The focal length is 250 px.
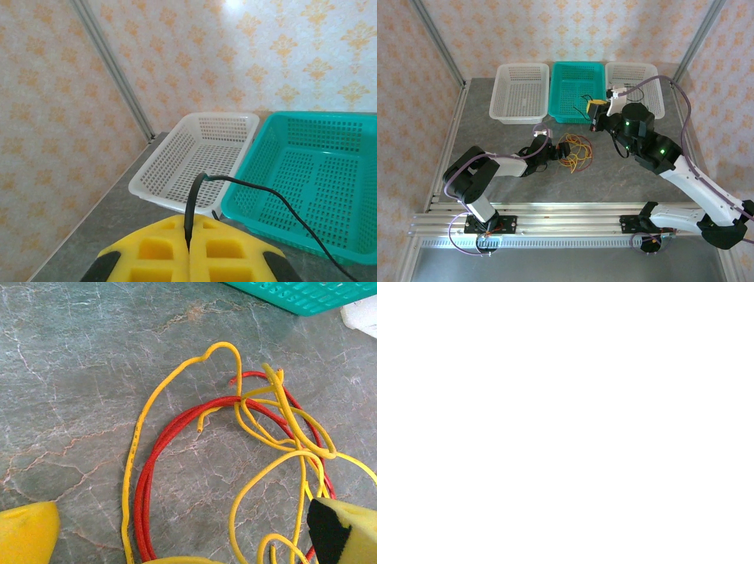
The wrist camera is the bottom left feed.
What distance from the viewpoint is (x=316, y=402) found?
0.22m

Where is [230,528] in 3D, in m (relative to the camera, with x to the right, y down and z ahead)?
(0.023, 0.058, 0.138)

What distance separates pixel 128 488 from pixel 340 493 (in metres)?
0.18

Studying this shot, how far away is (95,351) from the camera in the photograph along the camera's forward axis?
0.401 feet

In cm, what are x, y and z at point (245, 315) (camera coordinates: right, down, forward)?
(4.5, -8.5, 19.6)

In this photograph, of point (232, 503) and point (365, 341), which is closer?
point (232, 503)

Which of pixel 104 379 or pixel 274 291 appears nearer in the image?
pixel 104 379

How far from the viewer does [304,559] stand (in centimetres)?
15.2

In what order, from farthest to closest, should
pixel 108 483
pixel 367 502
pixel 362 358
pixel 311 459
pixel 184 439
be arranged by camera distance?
pixel 362 358 > pixel 367 502 > pixel 311 459 > pixel 184 439 > pixel 108 483

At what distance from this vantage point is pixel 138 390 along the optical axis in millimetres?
130

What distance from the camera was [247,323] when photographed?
194 millimetres

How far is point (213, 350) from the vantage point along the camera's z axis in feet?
0.54

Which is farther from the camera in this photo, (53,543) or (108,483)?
(108,483)

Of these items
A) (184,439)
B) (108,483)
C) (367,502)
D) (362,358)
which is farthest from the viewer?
(362,358)

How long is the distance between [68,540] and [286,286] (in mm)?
210

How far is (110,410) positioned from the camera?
11.9cm

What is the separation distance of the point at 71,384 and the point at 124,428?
1.26 inches

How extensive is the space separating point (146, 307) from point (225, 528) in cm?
13.5

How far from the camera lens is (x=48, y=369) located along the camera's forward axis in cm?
10.9

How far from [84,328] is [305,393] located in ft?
0.59

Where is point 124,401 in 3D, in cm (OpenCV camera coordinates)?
(-3.2, -1.1, 12.4)

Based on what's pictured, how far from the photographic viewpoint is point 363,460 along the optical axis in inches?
9.34

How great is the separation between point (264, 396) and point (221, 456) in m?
0.06
